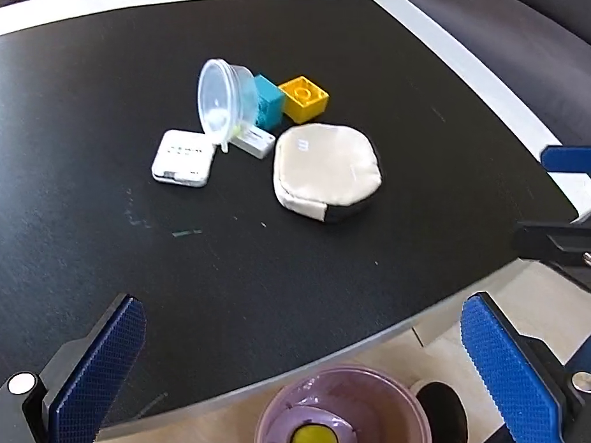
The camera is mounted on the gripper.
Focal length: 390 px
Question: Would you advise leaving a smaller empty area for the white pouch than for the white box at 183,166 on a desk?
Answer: no

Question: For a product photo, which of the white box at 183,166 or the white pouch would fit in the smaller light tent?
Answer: the white box

